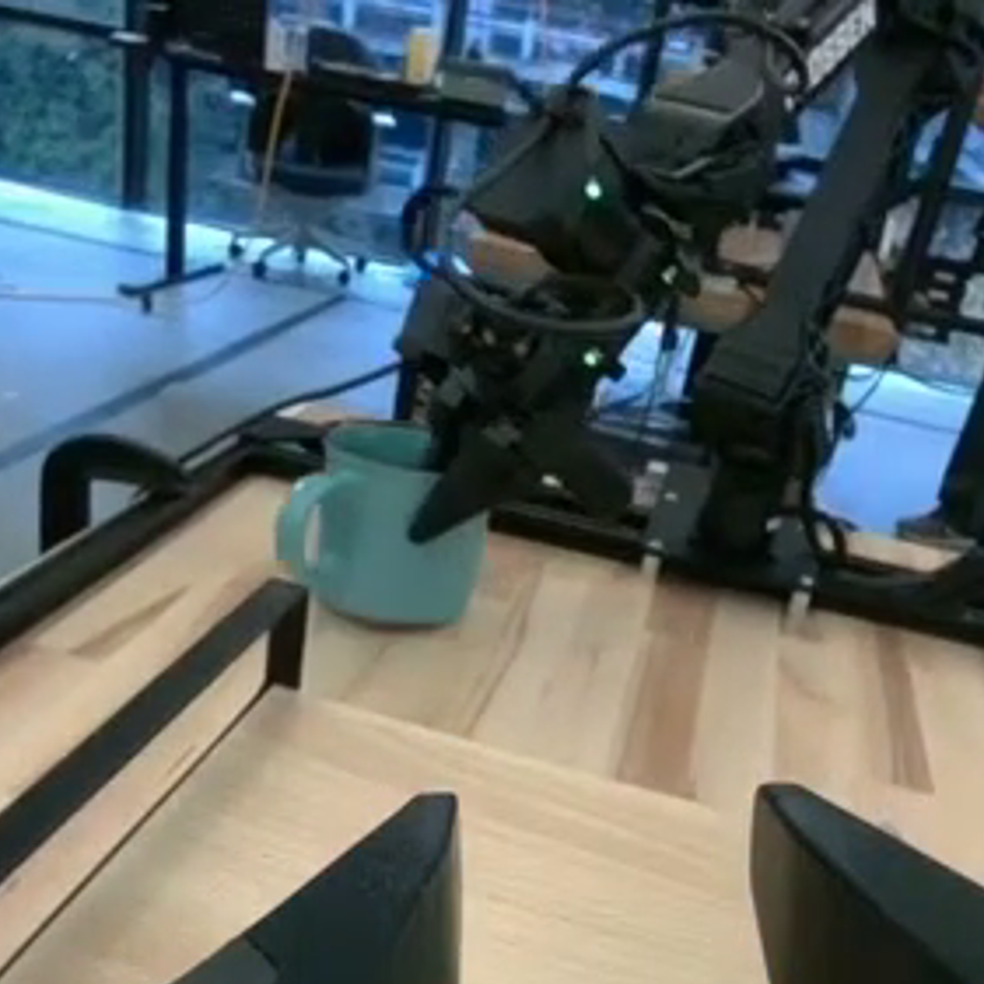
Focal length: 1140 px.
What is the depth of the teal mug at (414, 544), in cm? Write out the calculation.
True size ≈ 11.3 cm
Opposite edges: (309, 476), (474, 582)
Apparent size = sqrt((474 - 309)^2 + (582 - 476)^2) = 196 px
Depth = focal length * true size / apparent size = 1140 * 11.3 / 196 = 65.7 cm
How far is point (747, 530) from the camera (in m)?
0.800
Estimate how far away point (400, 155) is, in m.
4.799
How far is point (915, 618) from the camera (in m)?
0.802
